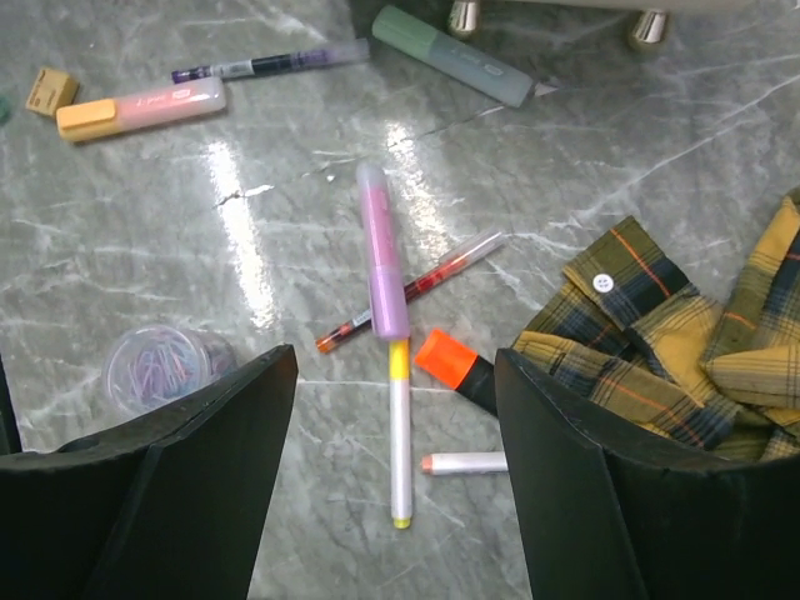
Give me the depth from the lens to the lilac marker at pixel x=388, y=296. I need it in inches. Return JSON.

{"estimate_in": 11.9}

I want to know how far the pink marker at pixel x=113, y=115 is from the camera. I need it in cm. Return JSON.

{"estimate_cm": 33.4}

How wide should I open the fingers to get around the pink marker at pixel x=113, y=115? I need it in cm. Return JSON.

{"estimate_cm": 2.2}

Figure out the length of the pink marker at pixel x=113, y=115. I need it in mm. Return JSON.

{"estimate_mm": 118}

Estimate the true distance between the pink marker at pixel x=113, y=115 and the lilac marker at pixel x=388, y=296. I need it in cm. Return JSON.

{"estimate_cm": 23.0}

